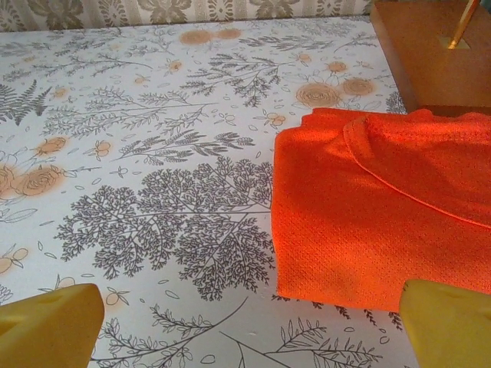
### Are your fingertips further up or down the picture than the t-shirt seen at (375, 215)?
down

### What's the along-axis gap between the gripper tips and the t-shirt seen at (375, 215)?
6.0 centimetres

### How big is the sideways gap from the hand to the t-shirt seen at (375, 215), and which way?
right 6.4 centimetres

